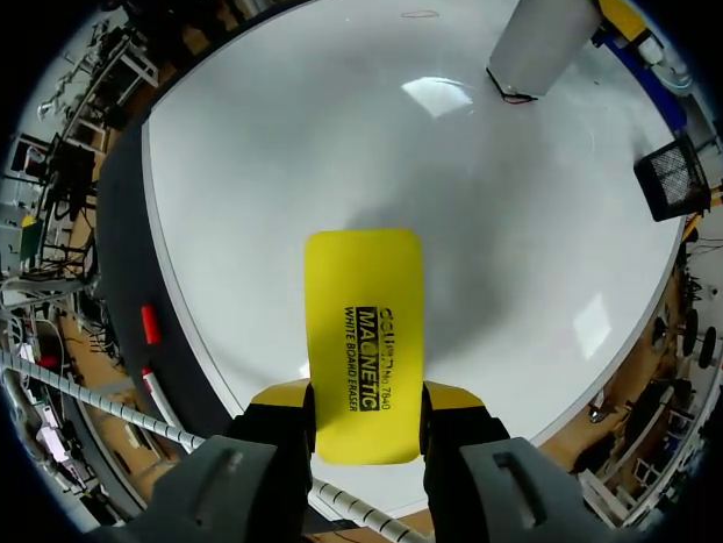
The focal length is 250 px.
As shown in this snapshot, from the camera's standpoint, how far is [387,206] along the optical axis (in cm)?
15.3

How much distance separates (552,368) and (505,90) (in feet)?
0.781

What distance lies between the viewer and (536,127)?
0.142 metres

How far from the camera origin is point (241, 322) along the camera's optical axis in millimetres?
161

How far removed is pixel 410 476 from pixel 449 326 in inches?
4.98

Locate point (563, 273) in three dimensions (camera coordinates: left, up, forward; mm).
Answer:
(-148, -1, 135)

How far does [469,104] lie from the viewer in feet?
0.493

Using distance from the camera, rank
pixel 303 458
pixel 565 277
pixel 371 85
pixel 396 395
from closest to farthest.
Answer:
pixel 303 458, pixel 396 395, pixel 565 277, pixel 371 85

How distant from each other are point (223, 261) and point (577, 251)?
27.3 cm

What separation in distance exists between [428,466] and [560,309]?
0.148m

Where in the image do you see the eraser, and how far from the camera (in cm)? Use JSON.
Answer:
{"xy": [364, 342], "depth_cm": 8.6}

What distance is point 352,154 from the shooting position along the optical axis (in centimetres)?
15.8

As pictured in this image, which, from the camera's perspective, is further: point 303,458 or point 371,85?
point 371,85

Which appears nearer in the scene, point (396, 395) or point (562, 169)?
point (396, 395)

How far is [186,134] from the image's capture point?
0.185m

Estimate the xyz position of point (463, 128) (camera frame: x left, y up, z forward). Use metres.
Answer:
(-0.075, 0.108, 0.150)

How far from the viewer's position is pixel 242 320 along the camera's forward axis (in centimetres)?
16.1

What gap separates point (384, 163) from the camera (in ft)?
0.509
